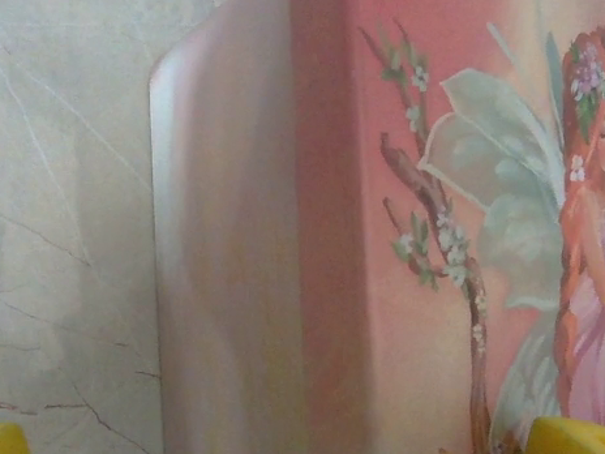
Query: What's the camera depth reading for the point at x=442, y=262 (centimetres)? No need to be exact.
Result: ~8 centimetres.
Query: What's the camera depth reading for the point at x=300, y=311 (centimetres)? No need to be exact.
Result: ~8 centimetres.
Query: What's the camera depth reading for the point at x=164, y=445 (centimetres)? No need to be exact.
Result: ~13 centimetres.
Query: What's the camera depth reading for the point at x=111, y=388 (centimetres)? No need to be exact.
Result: ~13 centimetres.
